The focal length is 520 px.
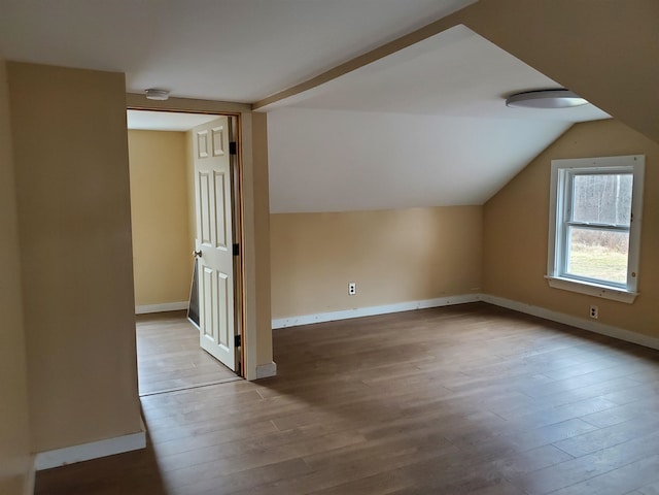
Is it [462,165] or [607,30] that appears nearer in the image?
[607,30]

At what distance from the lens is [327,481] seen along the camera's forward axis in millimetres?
2631

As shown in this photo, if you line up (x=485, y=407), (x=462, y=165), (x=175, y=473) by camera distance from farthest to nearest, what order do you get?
1. (x=462, y=165)
2. (x=485, y=407)
3. (x=175, y=473)

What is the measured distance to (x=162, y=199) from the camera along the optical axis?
20.1 feet

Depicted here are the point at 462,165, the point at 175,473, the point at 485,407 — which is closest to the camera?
the point at 175,473

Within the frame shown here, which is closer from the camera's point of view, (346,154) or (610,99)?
(610,99)

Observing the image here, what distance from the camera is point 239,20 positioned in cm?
191

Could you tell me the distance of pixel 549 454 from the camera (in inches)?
113

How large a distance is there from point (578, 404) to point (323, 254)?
2900mm

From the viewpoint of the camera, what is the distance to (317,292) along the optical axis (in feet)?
18.4

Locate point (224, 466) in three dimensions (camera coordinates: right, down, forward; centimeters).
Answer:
(-56, 117, 278)

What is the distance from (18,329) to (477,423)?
263 cm

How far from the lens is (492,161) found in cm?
557

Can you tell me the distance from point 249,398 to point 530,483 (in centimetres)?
189

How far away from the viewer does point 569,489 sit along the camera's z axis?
2.54 meters

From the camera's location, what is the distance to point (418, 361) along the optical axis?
439 centimetres

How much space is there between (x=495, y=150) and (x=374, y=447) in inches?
139

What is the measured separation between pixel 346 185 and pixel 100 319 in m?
2.92

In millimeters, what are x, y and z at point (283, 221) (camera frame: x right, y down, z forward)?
(-478, -274, 5406)

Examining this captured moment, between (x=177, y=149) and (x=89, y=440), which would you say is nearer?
(x=89, y=440)

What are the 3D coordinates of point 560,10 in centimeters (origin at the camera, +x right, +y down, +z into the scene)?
(61, -62, 136)

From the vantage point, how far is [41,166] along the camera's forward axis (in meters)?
2.65

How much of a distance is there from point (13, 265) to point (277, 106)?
6.43ft
